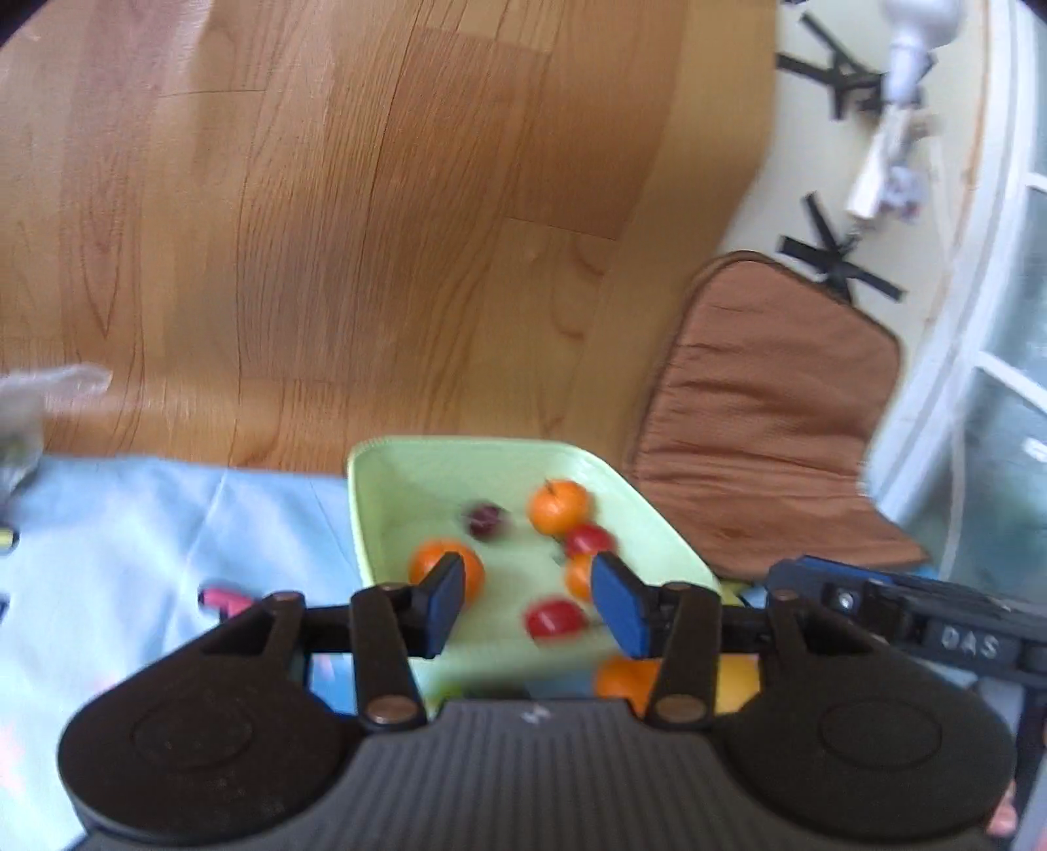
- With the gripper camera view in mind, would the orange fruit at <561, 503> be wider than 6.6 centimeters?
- no
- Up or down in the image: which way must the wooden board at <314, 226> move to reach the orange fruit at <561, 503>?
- down
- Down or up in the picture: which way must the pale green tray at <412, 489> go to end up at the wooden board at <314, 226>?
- up
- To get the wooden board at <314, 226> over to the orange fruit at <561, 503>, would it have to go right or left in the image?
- right
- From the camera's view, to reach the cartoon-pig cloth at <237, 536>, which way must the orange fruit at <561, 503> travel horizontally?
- left
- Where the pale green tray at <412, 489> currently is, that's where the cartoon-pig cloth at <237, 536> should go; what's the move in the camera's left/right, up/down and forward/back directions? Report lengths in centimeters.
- 9.7 centimeters to the right, 2.6 centimeters up, 5.9 centimeters forward
